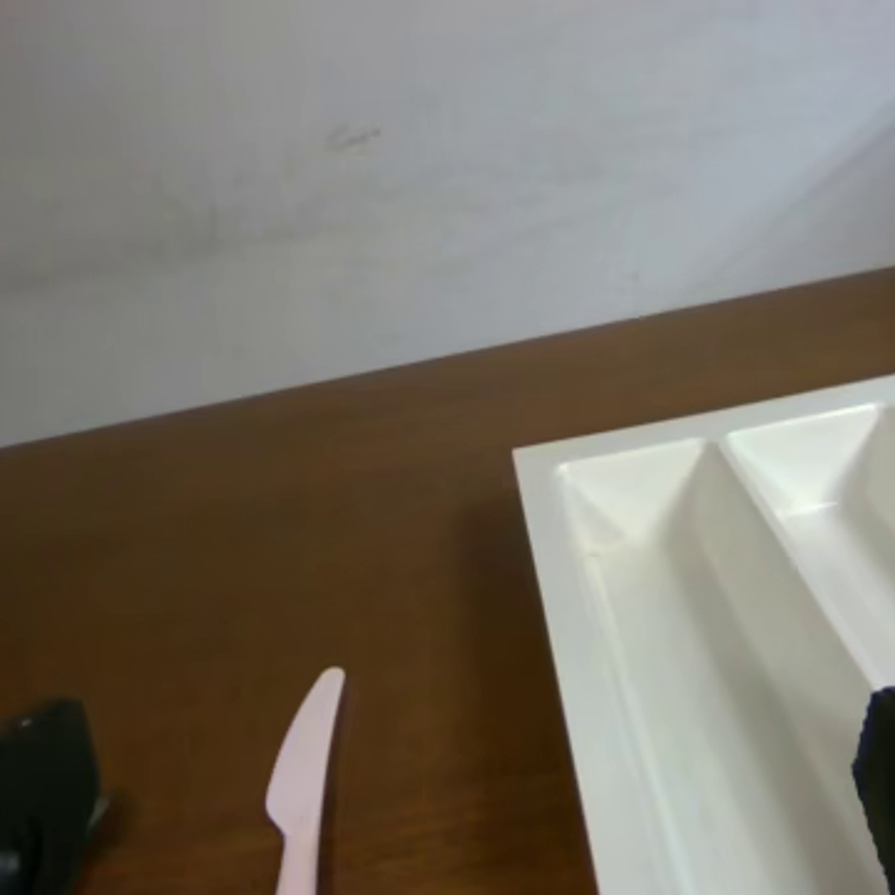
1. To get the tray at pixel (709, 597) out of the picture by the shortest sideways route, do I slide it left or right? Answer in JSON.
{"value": "right"}
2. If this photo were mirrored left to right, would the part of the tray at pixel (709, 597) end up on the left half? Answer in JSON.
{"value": "yes"}
